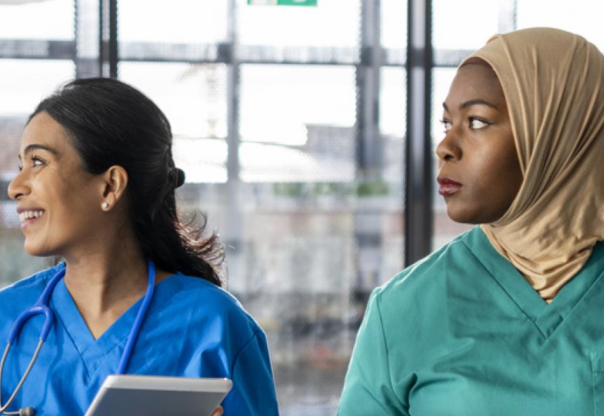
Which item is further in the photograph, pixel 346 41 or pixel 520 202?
pixel 346 41

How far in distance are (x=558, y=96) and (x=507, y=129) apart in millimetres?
73

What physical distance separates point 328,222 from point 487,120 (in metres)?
3.85

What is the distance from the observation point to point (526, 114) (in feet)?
5.27

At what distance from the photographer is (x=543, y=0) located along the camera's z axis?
18.5 ft

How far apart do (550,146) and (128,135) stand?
0.65 m

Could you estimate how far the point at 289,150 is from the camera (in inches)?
214

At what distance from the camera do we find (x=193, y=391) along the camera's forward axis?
144cm

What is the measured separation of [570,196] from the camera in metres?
1.65

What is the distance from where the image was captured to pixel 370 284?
5.56 meters

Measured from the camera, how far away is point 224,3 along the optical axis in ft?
17.5

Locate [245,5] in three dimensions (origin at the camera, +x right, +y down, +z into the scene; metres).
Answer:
(-0.24, -0.84, 5.32)

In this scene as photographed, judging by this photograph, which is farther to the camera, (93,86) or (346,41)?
(346,41)

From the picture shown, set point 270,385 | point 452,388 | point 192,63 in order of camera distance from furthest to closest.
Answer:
point 192,63
point 270,385
point 452,388

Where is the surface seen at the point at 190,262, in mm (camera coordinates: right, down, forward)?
(-177, 87, 1988)

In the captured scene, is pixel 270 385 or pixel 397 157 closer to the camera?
pixel 270 385

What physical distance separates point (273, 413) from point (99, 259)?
35cm

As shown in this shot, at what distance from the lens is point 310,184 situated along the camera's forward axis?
547 centimetres

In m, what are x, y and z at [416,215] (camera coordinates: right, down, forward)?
(0.49, 0.04, 5.55)

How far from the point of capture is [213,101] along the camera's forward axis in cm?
536

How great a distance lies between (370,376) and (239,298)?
3.71 metres

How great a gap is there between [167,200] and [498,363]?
2.13 feet

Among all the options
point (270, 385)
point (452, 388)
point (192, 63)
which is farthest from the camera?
point (192, 63)
